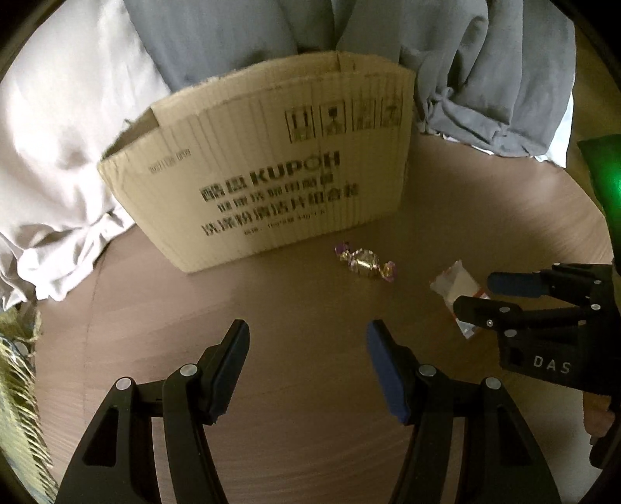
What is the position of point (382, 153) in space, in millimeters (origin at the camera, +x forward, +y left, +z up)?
(161, -56, 83)

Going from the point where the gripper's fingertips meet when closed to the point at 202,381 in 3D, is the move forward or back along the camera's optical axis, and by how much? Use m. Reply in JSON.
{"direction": "back", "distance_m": 0.062}

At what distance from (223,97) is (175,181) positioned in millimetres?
146

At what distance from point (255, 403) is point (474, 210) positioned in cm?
29.6

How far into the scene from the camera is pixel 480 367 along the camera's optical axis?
0.452ft

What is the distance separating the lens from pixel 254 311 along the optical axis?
0.643ft

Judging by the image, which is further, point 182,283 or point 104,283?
point 104,283

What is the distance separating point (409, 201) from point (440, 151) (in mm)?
151

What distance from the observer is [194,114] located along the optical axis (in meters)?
0.106

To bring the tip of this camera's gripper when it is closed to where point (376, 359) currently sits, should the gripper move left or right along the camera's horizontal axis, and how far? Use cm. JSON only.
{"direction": "right", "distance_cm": 2.9}

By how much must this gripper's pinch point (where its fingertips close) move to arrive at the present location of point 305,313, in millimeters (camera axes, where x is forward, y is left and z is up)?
(58, 2, -6)

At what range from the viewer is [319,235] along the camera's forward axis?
232 millimetres

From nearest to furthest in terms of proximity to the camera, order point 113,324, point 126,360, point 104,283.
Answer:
point 126,360 → point 113,324 → point 104,283

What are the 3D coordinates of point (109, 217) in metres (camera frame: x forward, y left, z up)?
(0.300, 0.344, 0.079)

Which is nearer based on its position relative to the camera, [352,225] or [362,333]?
[362,333]

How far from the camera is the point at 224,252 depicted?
214 mm

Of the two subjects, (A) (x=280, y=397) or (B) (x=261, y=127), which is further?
(A) (x=280, y=397)

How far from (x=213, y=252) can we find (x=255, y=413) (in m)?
0.144

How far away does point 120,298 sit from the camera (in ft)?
0.745

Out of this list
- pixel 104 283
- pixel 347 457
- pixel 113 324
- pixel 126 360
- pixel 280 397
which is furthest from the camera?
pixel 104 283

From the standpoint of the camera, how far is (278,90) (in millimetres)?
108

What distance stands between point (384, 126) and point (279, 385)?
201mm

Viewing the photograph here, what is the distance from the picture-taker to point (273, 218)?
0.637 ft

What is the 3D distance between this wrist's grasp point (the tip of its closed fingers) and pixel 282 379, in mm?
63

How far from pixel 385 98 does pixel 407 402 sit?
165 mm

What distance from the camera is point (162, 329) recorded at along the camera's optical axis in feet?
0.644

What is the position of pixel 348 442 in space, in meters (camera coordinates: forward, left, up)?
(0.128, -0.028, -0.123)
